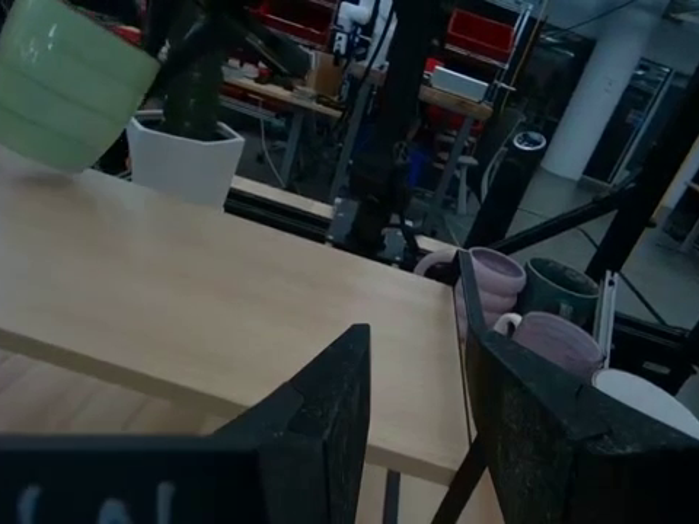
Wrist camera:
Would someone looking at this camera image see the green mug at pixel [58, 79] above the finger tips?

Yes.

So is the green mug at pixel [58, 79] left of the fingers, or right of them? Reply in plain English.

Should be left.

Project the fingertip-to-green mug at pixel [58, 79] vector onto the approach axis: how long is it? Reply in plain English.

Roughly 22.5 centimetres.

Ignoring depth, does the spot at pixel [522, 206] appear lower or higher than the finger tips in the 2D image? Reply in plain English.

In the 2D image, the spot at pixel [522, 206] appears higher than the finger tips.

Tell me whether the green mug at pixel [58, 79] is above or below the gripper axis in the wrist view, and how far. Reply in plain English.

About 6.6 centimetres up.

